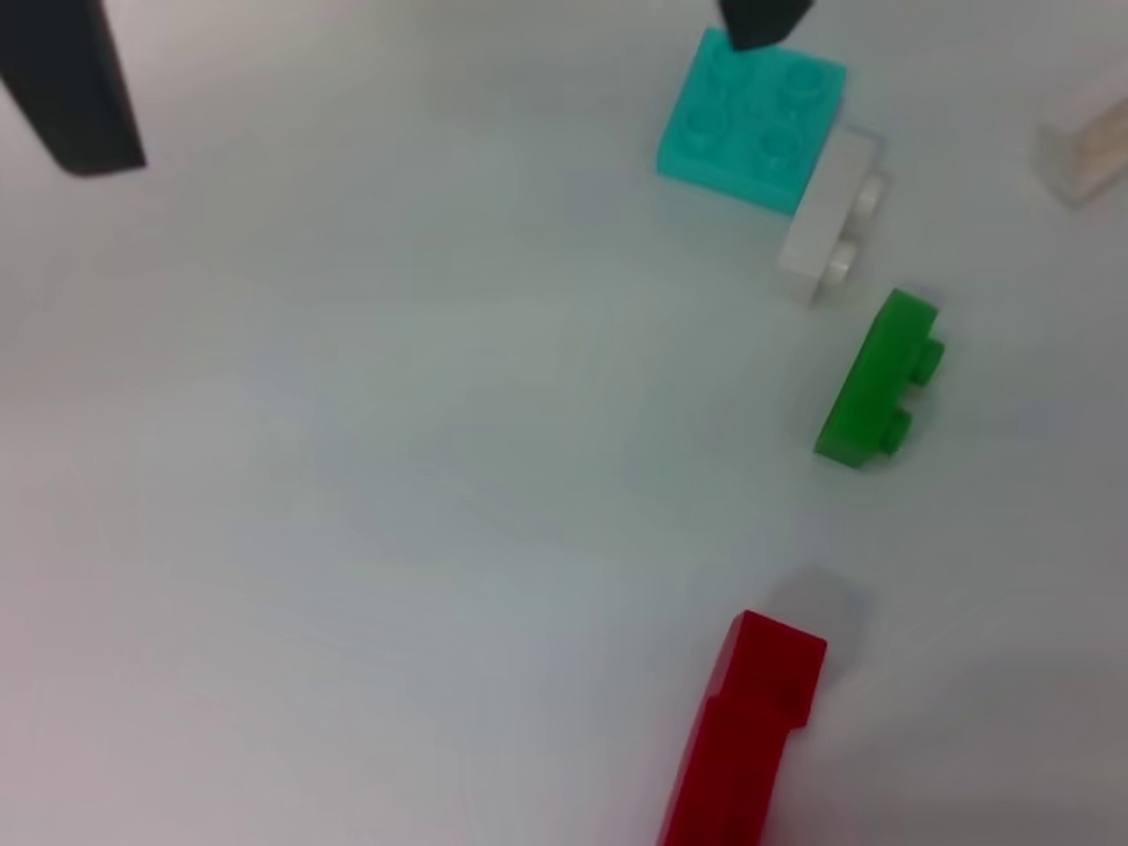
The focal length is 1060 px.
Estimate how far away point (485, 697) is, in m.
0.205
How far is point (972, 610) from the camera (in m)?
0.203
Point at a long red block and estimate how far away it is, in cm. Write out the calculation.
Location: (742, 730)
Opposite edges: (695, 724), (781, 755)
Apparent size = sqrt((781 - 695)^2 + (755 - 724)^2) = 91 px
Actual size ≈ 1.6 cm
Depth = focal length * actual size / apparent size = 1060 * 1.6 / 91 = 18.6 cm
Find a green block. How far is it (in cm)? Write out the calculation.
Location: (878, 381)
Opposite edges: (848, 466), (926, 302)
Apparent size = sqrt((926 - 848)^2 + (466 - 302)^2) = 182 px
Actual size ≈ 3.5 cm
Depth = focal length * actual size / apparent size = 1060 * 3.5 / 182 = 20.4 cm
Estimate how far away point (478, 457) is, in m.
0.218
